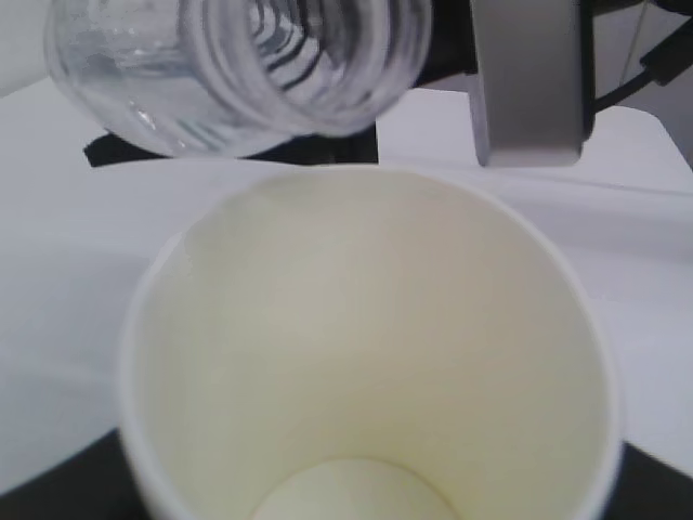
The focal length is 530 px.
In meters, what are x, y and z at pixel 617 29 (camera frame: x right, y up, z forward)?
(0.823, 0.645, 1.632)

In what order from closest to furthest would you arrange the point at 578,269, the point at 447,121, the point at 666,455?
the point at 666,455, the point at 578,269, the point at 447,121

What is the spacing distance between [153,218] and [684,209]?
322 millimetres

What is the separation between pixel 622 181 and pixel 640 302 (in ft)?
0.430

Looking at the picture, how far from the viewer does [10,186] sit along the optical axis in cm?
34.6

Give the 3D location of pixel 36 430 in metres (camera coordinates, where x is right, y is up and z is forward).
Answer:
(-0.114, -0.069, 0.197)

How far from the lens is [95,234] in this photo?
0.992 ft

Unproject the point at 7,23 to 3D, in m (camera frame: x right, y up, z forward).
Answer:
(-0.315, 0.203, 0.498)

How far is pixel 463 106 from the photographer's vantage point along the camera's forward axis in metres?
0.474

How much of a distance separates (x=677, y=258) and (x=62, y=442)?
0.302 meters

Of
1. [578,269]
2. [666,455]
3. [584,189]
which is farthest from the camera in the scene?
[584,189]

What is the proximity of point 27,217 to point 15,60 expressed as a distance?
0.913 ft

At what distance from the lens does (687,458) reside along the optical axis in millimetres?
189

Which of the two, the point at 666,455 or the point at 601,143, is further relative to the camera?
the point at 601,143

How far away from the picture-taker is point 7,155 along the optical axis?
38.5cm

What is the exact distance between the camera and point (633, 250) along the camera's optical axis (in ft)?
0.964

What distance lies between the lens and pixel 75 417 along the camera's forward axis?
202 millimetres

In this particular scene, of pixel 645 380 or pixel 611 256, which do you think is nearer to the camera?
pixel 645 380

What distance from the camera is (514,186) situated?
0.354m

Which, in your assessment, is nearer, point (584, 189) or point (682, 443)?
point (682, 443)

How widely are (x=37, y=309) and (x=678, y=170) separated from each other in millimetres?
403

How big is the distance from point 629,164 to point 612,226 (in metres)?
0.094

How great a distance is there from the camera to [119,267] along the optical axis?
0.911ft
